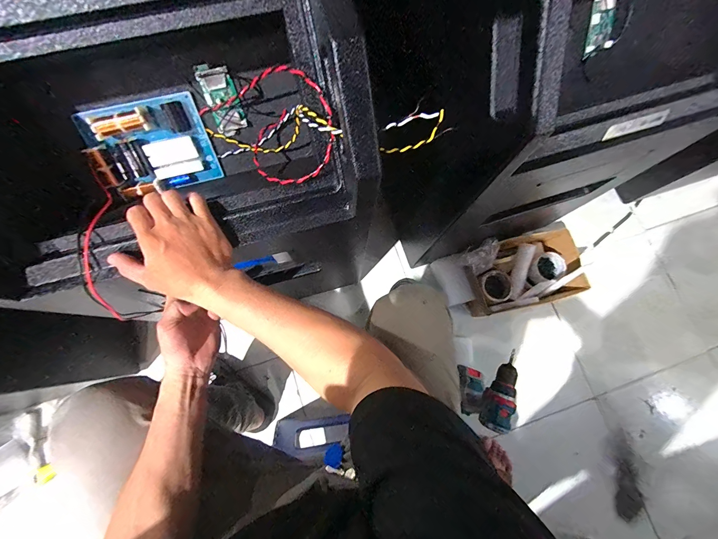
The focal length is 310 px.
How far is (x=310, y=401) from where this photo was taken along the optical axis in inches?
34.90

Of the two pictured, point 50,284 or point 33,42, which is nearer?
point 33,42

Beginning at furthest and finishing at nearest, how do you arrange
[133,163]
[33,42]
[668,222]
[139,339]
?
1. [668,222]
2. [139,339]
3. [133,163]
4. [33,42]

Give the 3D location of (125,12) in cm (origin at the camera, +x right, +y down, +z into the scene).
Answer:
(-20.7, -22.8, 27.5)

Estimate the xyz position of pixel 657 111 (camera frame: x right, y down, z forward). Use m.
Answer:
(0.424, -0.224, 0.439)

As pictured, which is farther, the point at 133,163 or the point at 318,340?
the point at 133,163

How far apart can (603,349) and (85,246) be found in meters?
1.296

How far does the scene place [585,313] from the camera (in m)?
0.938

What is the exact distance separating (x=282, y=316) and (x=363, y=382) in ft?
0.369

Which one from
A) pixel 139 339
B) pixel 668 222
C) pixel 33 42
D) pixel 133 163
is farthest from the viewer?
pixel 668 222

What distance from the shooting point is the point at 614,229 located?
101.2 cm

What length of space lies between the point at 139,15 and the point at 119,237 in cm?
22.8

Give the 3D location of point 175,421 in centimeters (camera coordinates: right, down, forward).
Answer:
(-22.8, 18.9, 38.5)

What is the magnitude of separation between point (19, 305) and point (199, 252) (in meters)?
0.228

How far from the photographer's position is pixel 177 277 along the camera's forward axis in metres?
0.333

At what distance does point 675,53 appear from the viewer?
48.4cm

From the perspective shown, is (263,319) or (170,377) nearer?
(263,319)

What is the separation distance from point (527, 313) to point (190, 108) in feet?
3.056

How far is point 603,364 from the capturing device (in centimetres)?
96.2

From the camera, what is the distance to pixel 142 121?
1.307 feet

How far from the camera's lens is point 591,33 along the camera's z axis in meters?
0.494

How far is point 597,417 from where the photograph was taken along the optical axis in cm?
87.2

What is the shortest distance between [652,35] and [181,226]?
2.431ft
